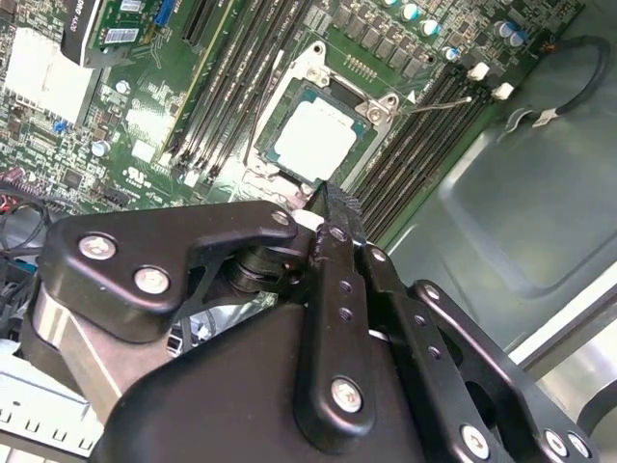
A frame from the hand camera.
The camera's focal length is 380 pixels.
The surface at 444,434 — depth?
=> 6.7 cm.
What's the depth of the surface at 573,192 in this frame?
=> 16.8 cm.
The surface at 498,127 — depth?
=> 24.7 cm.
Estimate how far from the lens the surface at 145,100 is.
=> 24.5 cm.
